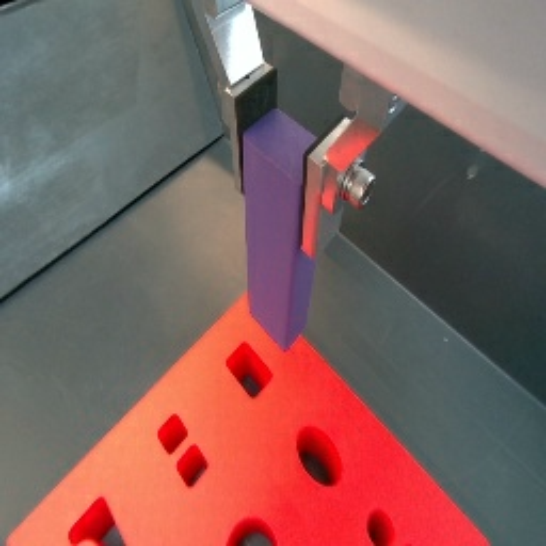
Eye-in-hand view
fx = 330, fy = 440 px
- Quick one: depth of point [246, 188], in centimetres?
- 14.7 centimetres
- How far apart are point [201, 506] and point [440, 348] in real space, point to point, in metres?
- 0.258 metres
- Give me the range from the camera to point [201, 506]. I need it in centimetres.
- 22.8 centimetres
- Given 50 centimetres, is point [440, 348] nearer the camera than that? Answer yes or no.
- Yes
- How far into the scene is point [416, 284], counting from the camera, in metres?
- 0.365 metres
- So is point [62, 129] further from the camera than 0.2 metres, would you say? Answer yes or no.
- Yes
